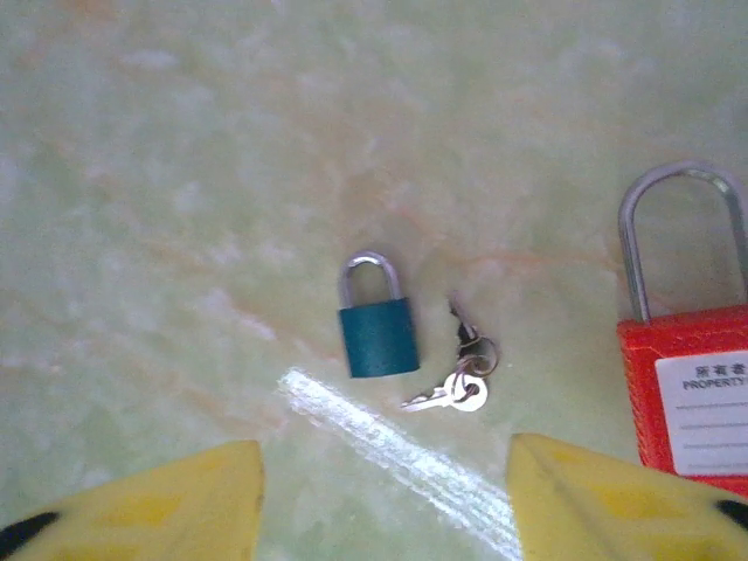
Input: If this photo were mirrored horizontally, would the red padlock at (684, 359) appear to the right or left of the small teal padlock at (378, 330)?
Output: left
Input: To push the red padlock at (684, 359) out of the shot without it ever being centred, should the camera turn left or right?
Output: left
